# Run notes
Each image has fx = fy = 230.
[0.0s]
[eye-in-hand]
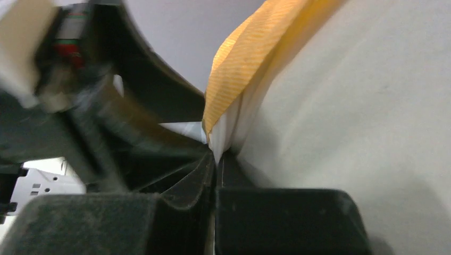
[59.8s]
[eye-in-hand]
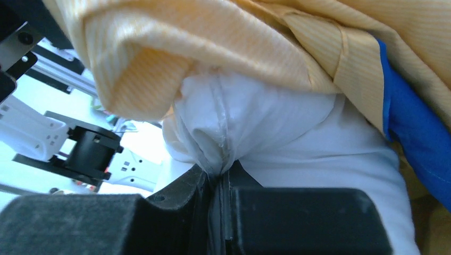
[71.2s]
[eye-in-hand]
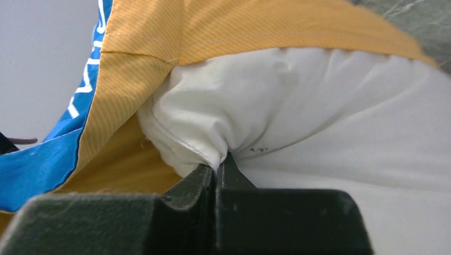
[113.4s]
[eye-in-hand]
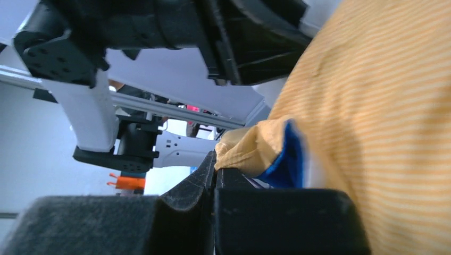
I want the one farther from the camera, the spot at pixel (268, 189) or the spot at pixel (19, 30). The spot at pixel (19, 30) is further.
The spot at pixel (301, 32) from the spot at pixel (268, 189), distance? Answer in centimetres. approx 17.2 cm
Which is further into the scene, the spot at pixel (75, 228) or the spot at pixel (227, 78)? Farther: the spot at pixel (227, 78)
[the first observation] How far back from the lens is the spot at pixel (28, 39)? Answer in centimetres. It's about 9.3 cm away.
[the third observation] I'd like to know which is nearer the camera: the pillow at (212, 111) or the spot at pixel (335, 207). The spot at pixel (335, 207) sits closer.
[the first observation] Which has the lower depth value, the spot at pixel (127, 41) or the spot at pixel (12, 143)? Pretty sure it's the spot at pixel (12, 143).
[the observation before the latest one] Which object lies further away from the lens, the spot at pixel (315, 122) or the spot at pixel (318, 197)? Farther: the spot at pixel (315, 122)
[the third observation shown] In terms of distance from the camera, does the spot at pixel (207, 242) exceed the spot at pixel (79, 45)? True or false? False
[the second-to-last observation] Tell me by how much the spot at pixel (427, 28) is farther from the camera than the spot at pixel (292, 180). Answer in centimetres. Just about 26.3 cm.
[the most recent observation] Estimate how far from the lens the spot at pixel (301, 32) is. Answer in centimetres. It's 17.8 cm away.
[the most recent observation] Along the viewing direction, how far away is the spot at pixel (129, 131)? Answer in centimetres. 42.8 cm from the camera.
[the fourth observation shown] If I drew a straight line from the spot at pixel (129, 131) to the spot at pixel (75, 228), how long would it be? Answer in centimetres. They're about 43.0 cm apart.
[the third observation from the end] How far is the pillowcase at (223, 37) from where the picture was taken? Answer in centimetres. Approximately 8.7 cm.
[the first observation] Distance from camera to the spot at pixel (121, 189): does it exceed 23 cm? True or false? False
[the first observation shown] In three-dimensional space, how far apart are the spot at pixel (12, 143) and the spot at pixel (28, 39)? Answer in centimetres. 5.2 cm or so.
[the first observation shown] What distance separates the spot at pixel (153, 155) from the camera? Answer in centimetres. The camera is 13.3 cm from the spot at pixel (153, 155).
